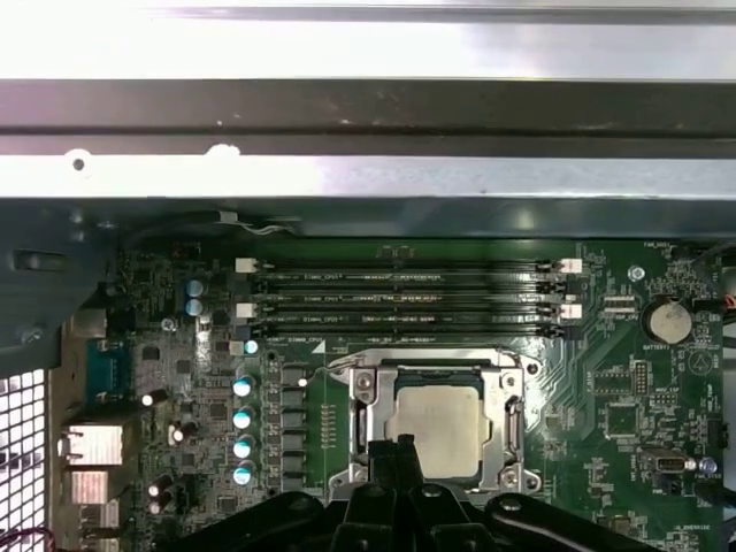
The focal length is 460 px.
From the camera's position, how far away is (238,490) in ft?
0.72

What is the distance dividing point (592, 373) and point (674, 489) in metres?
0.07

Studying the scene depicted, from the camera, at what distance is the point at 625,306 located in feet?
0.73

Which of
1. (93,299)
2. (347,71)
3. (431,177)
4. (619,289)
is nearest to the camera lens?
(431,177)

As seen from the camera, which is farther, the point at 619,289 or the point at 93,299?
the point at 619,289

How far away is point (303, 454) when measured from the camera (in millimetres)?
218

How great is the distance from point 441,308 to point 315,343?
0.205ft

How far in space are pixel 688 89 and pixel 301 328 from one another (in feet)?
0.58

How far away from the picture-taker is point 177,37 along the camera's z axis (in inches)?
9.72

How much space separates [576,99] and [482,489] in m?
0.19

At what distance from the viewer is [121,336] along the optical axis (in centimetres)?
21.7

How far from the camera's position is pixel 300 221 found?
0.650 ft

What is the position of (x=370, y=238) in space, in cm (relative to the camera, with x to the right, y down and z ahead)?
(0.2, -2.0, 21.5)

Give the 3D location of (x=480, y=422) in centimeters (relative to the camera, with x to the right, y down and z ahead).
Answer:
(5.4, 6.7, 21.4)

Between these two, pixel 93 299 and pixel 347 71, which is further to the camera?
pixel 347 71

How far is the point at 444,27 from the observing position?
249 millimetres

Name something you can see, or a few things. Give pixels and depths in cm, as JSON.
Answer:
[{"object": "green motherboard", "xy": [622, 460], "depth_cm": 22.2}]

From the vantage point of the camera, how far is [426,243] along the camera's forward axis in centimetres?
21.8
